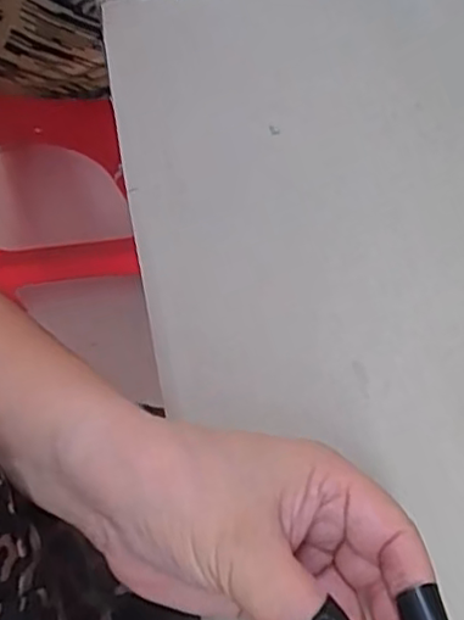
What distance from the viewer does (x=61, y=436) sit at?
0.275 meters

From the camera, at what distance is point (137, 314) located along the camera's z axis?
1138mm

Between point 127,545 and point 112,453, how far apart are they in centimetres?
3.1

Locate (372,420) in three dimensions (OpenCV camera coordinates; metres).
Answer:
(0.062, 0.048, 0.311)

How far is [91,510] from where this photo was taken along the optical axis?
0.881ft

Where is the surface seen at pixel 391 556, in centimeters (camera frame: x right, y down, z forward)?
(5.5, 8.3, 24.8)

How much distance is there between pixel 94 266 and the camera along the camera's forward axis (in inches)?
42.52

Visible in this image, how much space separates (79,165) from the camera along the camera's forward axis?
1.391 m

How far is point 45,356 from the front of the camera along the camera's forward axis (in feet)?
1.030

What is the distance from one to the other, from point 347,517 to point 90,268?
878 millimetres

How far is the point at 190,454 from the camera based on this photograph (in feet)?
0.829

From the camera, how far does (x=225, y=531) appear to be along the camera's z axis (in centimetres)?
23.3

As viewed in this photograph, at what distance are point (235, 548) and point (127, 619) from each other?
175 millimetres

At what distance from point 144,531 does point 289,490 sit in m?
0.050

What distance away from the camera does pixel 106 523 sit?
0.265 m

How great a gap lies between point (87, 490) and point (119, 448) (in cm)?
1.8

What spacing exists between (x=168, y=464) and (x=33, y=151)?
1210 mm

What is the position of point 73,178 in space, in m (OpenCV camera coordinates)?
(-0.314, -0.265, 1.430)
